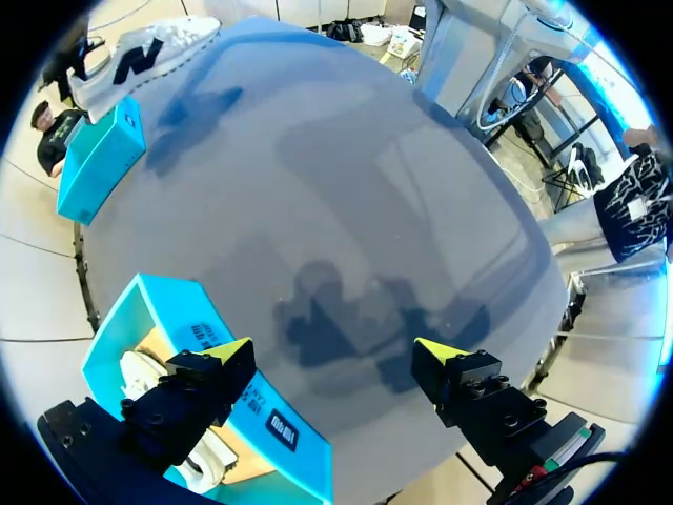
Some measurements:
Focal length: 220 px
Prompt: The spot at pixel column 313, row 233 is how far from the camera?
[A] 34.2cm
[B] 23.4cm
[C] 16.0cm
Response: [A]

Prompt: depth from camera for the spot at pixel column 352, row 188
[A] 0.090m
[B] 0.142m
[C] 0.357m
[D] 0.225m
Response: [C]

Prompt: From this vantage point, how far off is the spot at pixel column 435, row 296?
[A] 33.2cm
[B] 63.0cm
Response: [A]

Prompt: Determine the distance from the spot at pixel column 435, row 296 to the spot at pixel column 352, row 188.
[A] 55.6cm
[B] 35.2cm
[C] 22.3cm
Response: [C]

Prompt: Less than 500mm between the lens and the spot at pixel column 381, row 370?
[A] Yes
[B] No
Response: [A]

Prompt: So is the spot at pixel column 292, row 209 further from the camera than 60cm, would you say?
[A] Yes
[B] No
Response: [B]

